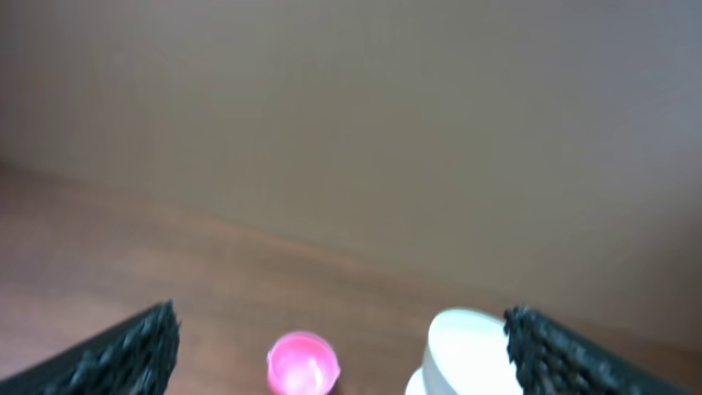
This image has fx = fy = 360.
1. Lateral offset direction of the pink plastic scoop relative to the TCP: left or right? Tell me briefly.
Easy: left.
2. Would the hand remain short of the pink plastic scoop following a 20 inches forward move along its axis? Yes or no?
No.
